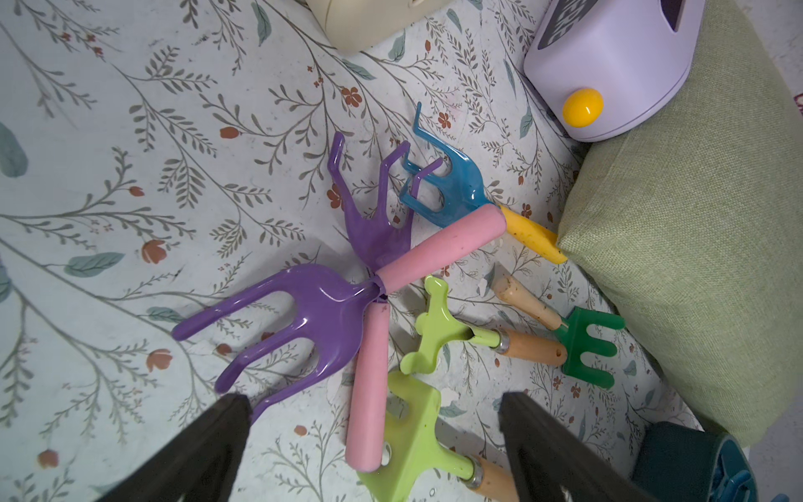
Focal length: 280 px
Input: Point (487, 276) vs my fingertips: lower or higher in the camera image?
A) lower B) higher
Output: B
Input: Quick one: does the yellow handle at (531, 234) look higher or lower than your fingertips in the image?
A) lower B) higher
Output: B
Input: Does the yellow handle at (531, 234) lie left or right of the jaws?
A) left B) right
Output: B
